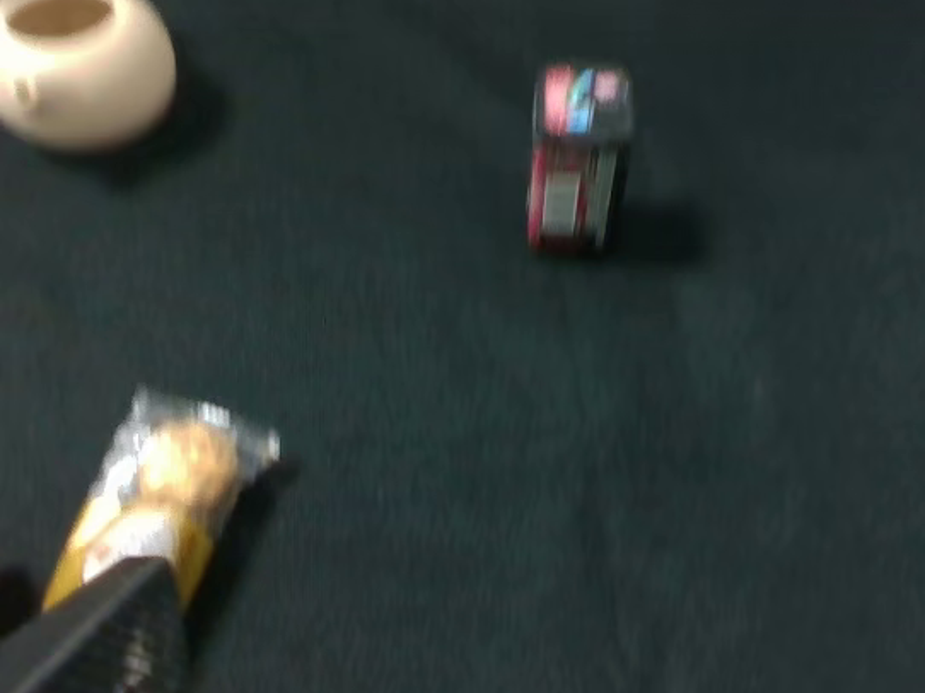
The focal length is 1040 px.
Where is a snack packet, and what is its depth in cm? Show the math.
Position in the image: (180, 461)
Opposite edges: (91, 489), (214, 544)
Apparent size = √((214 − 91)² + (544 − 489)²) = 135 px
True size ≈ 4.9 cm
Depth = focal length × true size / apparent size = 1040 × 4.9 / 135 = 37.7 cm
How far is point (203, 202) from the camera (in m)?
0.488
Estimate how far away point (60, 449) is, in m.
0.407
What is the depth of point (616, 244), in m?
0.493
